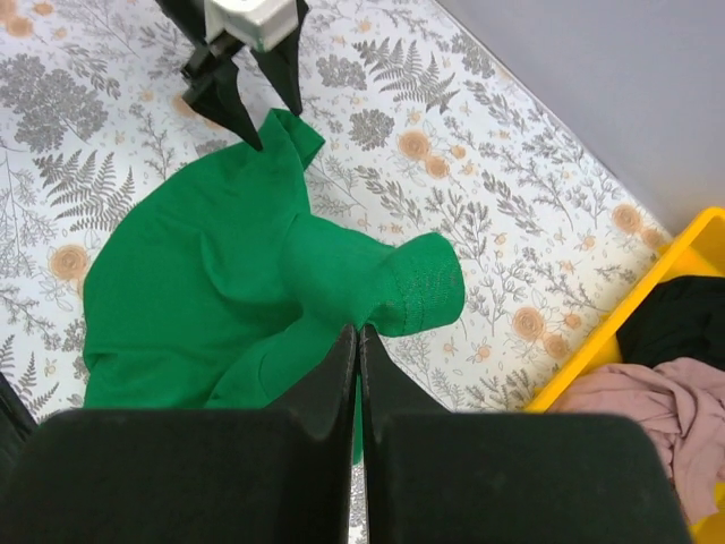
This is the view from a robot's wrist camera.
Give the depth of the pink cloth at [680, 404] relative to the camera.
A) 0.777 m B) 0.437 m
B) 0.437 m
